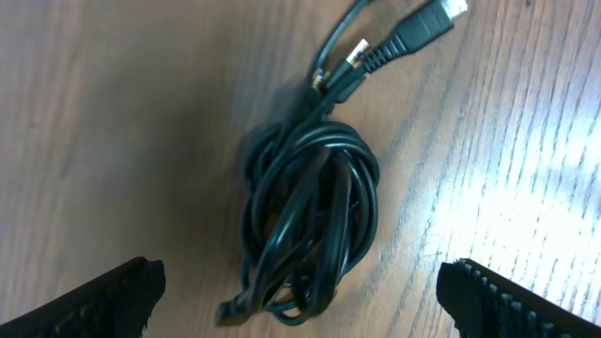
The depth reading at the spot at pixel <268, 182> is 0.169 metres.
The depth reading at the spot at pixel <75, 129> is 0.243 metres.
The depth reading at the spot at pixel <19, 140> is 0.259 metres.
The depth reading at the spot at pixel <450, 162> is 0.180 metres.
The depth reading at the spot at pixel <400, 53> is 0.133 metres.
